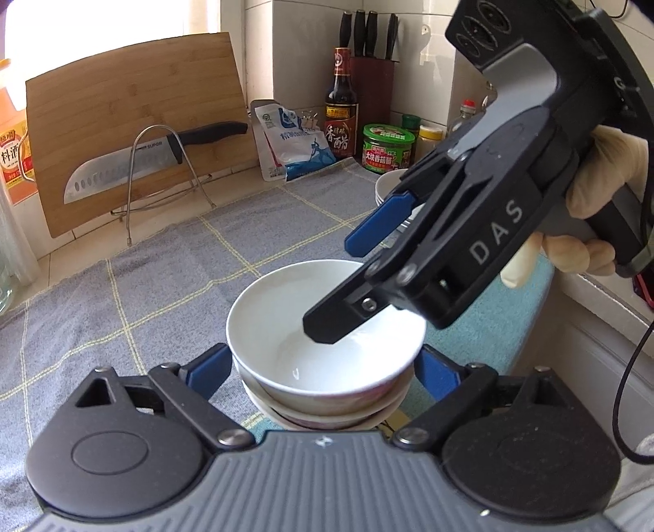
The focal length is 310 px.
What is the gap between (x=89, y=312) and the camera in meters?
0.267

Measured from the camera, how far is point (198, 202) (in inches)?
18.23

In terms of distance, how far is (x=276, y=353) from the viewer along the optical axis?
0.157 m

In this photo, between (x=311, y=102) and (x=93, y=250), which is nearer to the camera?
(x=93, y=250)

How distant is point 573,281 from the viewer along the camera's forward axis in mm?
372

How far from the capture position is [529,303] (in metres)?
0.297

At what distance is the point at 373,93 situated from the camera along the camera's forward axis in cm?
55.5

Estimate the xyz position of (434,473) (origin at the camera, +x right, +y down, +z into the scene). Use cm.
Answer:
(2.1, 3.8, 4.6)

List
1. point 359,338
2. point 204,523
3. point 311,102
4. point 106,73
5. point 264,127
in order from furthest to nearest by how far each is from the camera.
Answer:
1. point 311,102
2. point 264,127
3. point 106,73
4. point 359,338
5. point 204,523

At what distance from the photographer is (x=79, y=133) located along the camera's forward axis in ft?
0.937

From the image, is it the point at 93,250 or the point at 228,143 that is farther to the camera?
the point at 228,143

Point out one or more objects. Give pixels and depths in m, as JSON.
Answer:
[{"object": "knife", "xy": [123, 172], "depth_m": 0.339}, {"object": "teal cloth", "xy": [527, 295], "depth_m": 0.307}, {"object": "bamboo cutting board", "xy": [135, 119], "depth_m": 0.336}, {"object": "salt bag", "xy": [294, 143], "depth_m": 0.515}, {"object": "plain white bowl", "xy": [282, 315], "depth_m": 0.177}]

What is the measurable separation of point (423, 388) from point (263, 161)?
46.8 cm

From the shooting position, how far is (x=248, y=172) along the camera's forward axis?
1.860 ft

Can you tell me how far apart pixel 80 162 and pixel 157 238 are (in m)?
0.167

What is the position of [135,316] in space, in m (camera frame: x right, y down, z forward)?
(-0.196, 0.043, 0.272)

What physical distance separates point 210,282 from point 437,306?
11.17 inches

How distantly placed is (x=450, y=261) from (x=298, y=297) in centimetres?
13.0
